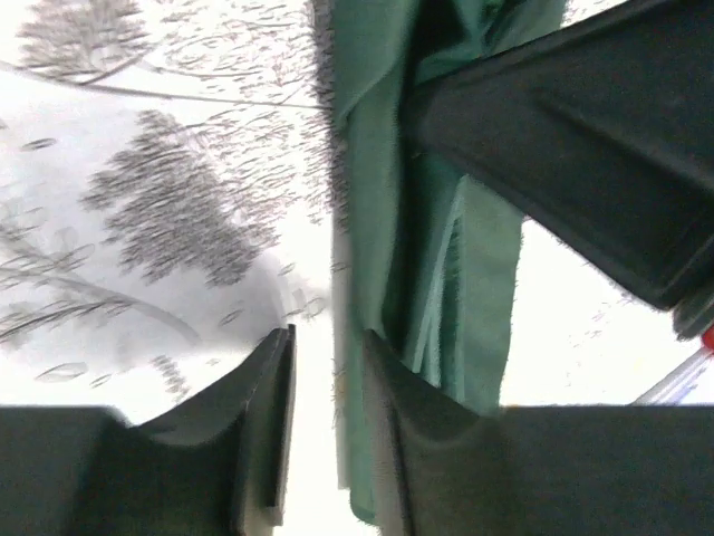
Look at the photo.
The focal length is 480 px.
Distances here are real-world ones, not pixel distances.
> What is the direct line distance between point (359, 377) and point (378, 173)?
About 8.0 cm.
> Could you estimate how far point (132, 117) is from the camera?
That's 9.8 cm.
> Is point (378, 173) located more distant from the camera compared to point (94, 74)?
Yep
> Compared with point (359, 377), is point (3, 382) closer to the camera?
Yep
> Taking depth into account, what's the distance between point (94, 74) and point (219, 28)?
2.8 cm
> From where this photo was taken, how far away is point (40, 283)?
It's roughly 9.9 cm from the lens.
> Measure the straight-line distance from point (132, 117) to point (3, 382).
approx 6.5 cm
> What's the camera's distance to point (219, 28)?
I'd say 10.2 cm.
